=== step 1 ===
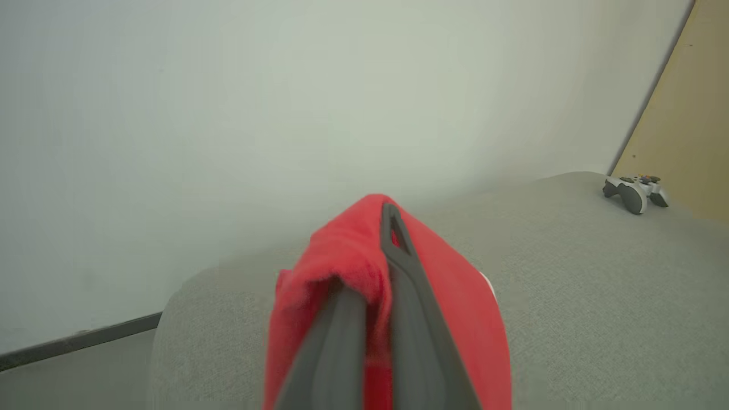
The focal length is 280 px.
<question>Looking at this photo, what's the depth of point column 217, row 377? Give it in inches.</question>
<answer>11.0</answer>
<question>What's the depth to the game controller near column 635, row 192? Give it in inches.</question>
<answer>21.5</answer>
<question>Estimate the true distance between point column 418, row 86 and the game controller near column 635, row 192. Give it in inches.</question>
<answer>19.0</answer>
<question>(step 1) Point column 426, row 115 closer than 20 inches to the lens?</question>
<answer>Nope.</answer>
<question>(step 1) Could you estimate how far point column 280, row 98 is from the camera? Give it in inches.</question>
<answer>20.6</answer>
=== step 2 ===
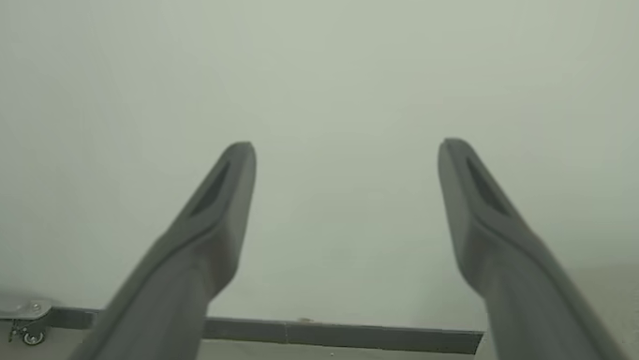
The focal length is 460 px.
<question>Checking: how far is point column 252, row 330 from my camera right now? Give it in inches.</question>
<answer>34.2</answer>
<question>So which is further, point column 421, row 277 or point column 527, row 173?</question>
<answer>point column 421, row 277</answer>
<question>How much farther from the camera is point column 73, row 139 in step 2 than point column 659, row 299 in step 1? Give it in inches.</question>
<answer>15.1</answer>
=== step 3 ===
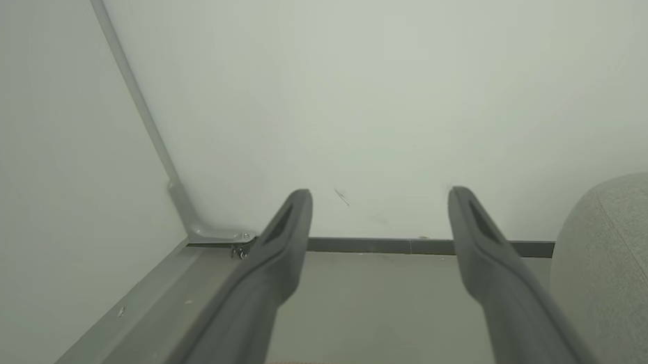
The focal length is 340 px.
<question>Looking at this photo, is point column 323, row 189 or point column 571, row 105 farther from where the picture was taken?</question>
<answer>point column 323, row 189</answer>
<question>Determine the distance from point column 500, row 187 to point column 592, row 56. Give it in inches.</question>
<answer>11.5</answer>
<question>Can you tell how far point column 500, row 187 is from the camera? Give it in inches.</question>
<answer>28.8</answer>
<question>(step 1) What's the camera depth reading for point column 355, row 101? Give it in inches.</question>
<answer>22.7</answer>
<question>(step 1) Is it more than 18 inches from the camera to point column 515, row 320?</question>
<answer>Nope.</answer>
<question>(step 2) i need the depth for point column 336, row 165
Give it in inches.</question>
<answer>27.3</answer>
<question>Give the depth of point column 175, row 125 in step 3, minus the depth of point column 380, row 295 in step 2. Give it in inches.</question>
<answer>8.1</answer>
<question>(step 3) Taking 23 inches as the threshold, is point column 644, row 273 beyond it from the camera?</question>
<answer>Nope.</answer>
